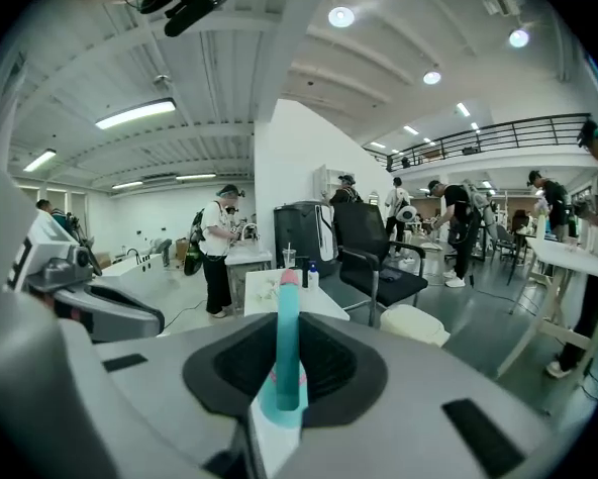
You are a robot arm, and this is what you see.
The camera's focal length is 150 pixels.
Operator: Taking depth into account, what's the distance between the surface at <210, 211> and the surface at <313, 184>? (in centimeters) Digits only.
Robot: 227
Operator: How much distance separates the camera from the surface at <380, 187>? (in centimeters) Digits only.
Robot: 384
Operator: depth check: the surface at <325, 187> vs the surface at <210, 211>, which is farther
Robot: surface at <325, 187>
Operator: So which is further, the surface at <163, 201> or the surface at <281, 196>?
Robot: surface at <163, 201>
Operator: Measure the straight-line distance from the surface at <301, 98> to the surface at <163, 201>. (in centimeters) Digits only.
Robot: 622
